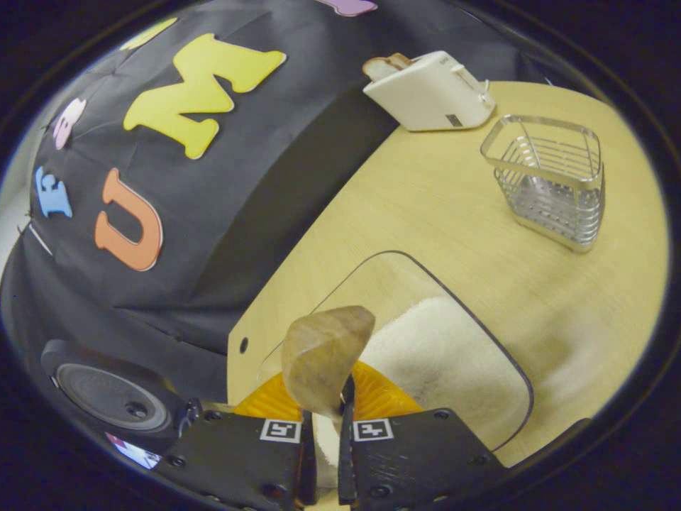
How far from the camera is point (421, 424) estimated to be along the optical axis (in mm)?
59

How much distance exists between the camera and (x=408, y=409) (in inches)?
3.00

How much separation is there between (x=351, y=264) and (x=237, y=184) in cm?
35.0

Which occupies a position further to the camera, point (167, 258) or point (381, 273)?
point (167, 258)

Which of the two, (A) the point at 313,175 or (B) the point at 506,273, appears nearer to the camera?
(B) the point at 506,273

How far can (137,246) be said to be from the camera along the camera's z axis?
0.502 m

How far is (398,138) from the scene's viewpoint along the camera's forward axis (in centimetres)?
49.5

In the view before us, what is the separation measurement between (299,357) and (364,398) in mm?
43

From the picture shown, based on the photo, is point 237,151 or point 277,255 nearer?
point 237,151

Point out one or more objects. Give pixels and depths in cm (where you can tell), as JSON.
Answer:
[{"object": "rice tray", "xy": [438, 355]}, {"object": "clear tray", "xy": [513, 369]}, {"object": "wooden spoon", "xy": [325, 355], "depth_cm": 7.9}]

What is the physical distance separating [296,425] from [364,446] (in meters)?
0.026

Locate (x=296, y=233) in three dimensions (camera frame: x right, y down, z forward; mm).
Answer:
(-116, -68, 620)

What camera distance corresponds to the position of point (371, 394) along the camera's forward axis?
0.090 metres

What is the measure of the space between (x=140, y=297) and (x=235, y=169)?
0.626 meters

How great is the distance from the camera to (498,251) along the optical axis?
21.0cm

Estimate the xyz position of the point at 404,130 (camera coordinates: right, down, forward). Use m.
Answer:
(0.164, -0.353, 0.489)

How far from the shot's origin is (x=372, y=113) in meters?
0.462

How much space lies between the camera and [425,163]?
38.0cm
